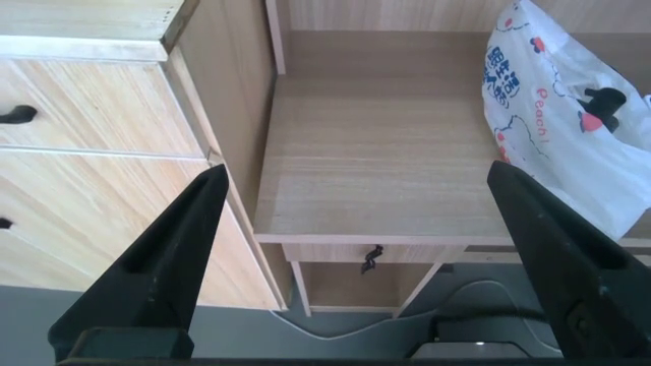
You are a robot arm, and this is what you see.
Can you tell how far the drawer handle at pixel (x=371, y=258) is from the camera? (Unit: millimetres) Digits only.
486
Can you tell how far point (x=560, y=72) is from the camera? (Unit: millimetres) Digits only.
554
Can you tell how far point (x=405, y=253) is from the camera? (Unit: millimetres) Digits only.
538
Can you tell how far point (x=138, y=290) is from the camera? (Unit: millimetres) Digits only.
76
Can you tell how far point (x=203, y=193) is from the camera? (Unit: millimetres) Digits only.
109
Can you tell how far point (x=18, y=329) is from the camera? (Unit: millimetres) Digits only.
1101
